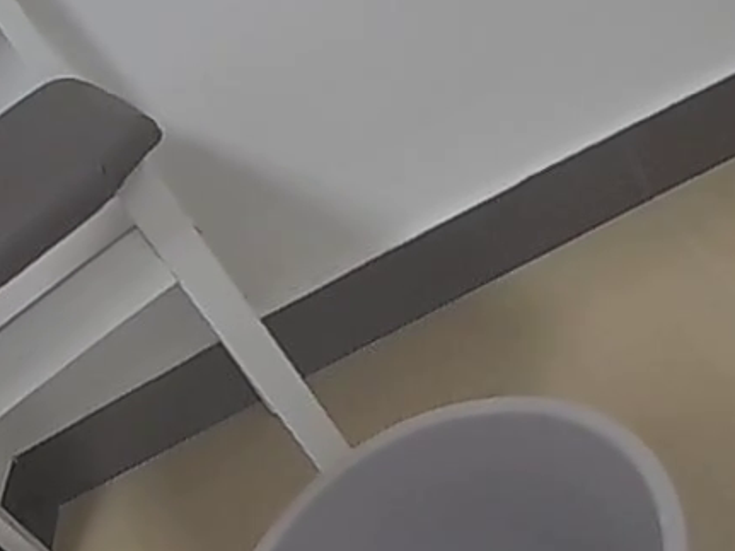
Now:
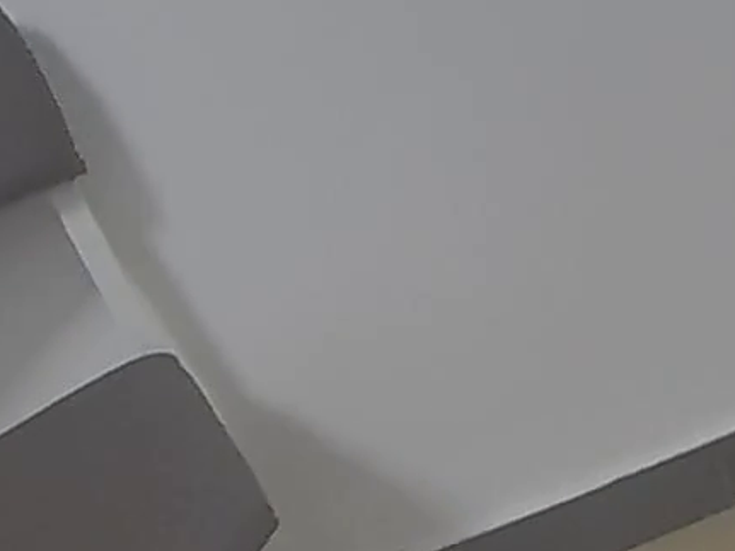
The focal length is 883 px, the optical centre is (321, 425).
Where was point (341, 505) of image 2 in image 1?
[267, 223]
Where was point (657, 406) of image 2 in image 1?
[560, 100]
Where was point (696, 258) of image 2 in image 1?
out of view
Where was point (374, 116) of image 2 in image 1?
out of view
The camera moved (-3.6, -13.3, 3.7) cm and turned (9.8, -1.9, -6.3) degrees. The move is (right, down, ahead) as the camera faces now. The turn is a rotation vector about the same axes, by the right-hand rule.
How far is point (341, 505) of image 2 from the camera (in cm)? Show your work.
Match in image 1: (267, 223)
Lens distortion: small
Without the rotation = (267, 223) rotated by (-9.8, 1.9, 6.3) degrees = (311, 374)
Disparity in y = 374 - 505 = -131 px
Pixels from centre = 374 - 425 = -51 px
Depth = (focal length × move down - pixels from centre × move ahead) / disparity = (883 × (-13.3) - (-51) × 3.7) / (-131) = (-11743.9 - (-188.7)) / (-131) = -11555.2 / (-131) = 88.2 cm
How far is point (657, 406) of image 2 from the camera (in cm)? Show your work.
Match in image 1: (560, 100)
Lens distortion: too large to triangulate
Estimated depth ≈ 84.6 cm
